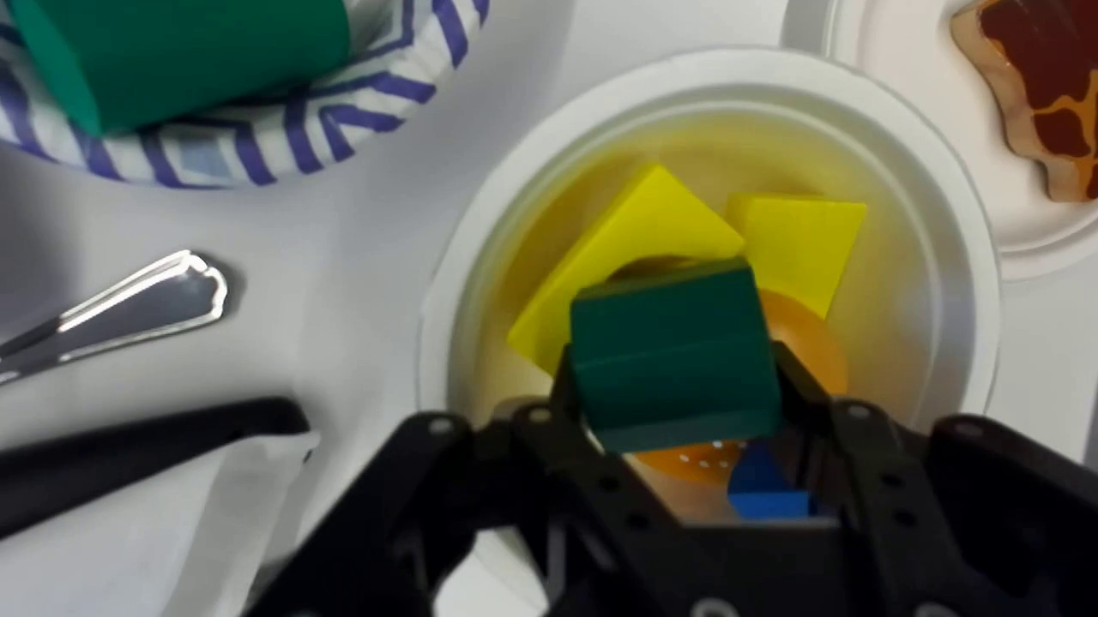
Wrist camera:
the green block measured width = 4.4 centimeters
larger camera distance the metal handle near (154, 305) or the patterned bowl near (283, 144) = The metal handle
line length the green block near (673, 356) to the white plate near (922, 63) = 15.6 centimeters
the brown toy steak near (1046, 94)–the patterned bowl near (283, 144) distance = 24.0 centimeters
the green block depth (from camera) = 13.9 centimeters
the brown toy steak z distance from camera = 21.1 centimeters
